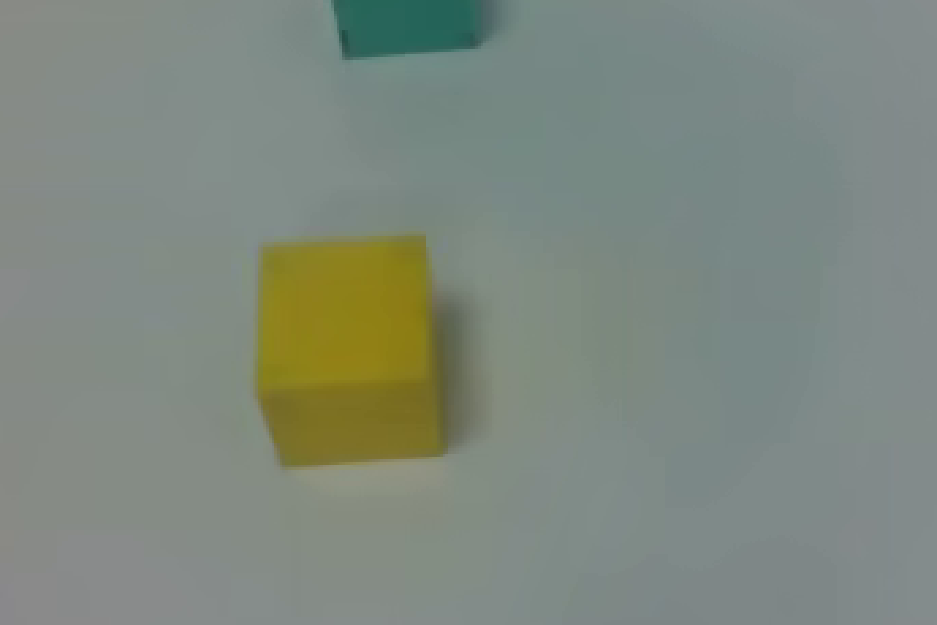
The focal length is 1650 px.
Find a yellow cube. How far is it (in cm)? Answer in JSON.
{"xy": [343, 335], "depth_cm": 36.6}
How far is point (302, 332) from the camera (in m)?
0.367
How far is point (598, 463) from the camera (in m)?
0.389
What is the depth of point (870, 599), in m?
0.366
